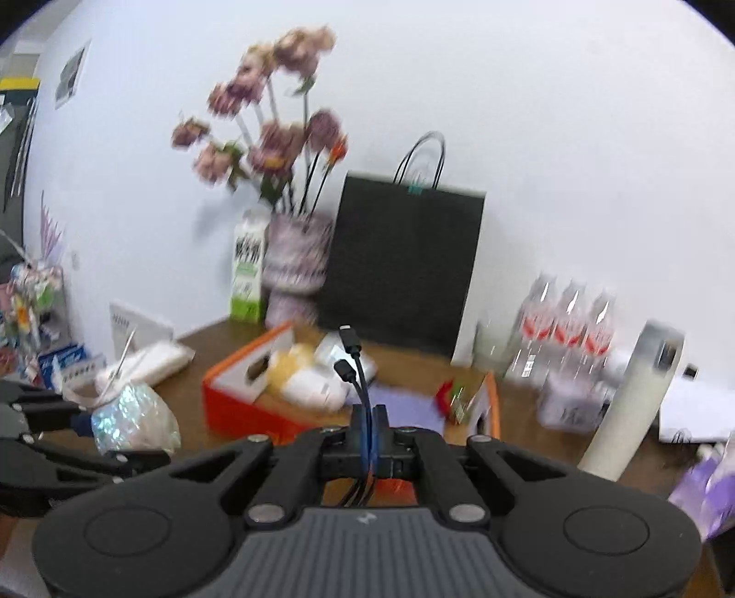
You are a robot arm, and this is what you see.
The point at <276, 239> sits 607 millimetres from the camera.
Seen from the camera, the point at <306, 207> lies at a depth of 579 millimetres.
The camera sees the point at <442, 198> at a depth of 511 millimetres.
